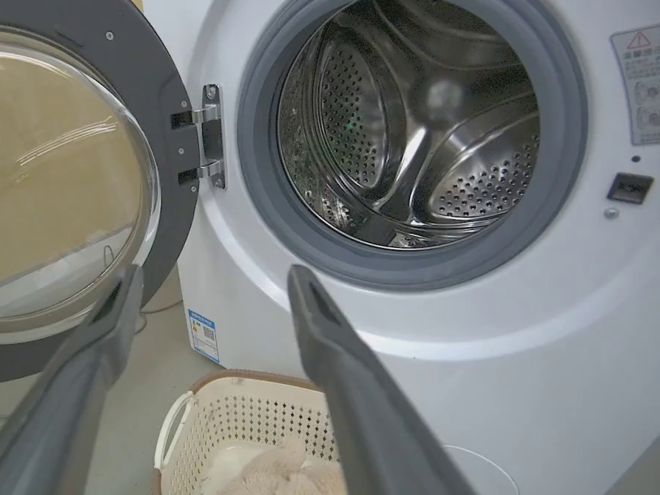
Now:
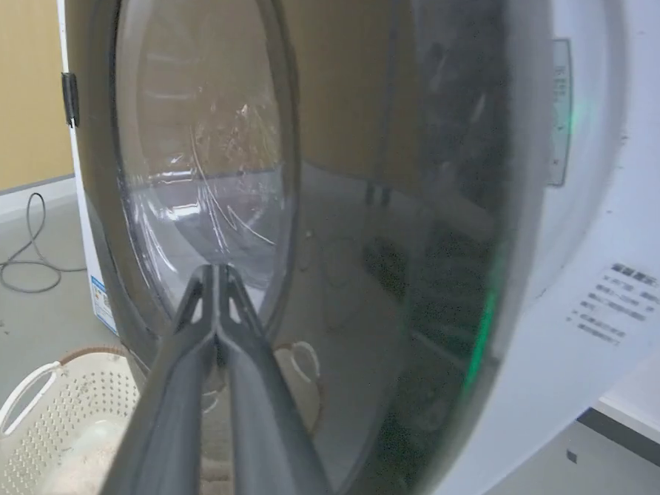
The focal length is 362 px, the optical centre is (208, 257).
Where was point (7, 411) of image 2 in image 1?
[162, 442]
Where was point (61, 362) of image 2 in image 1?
[193, 391]
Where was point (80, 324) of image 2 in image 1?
[181, 358]
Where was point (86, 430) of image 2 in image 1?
[216, 459]
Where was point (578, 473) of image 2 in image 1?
out of view
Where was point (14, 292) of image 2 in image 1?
hidden
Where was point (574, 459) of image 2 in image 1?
out of view
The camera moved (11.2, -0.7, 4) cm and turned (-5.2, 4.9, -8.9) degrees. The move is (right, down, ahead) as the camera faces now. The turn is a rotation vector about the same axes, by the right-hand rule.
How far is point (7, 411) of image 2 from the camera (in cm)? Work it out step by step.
Same point in image 1: (162, 442)
Lens distortion: small
With the camera's turn undone = (162, 442) rotated by (5.2, -4.9, 8.9) degrees = (108, 394)
Shift in x = 108 - 7 = 101 px
Pixels from centre = 108 - 208 = -100 px
Depth = (focal length × move right - pixels from centre × move ahead) / shift = (362 × 11.2 - (-100) × 4) / 101 = (4054.4 - (-400)) / 101 = 4454.4 / 101 = 44.1 cm
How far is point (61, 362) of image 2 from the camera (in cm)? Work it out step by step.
Same point in image 1: (193, 391)
Lens distortion: small
With the camera's turn undone = (193, 391) rotated by (5.2, -4.9, 8.9) degrees = (145, 350)
Shift in x = 145 - 61 = 84 px
Pixels from centre = 145 - 208 = -63 px
Depth = (focal length × move right - pixels from centre × move ahead) / shift = (362 × 11.2 - (-63) × 4) / 84 = (4054.4 - (-252)) / 84 = 4306.4 / 84 = 51.3 cm
